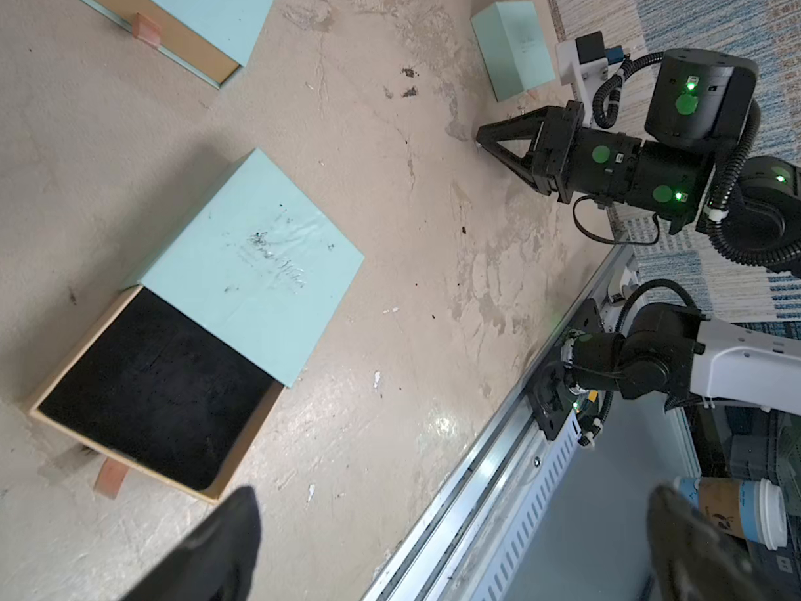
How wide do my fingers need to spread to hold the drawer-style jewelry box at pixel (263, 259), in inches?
approx. 3.3 inches
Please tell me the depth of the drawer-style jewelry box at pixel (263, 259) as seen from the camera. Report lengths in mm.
approx. 233 millimeters
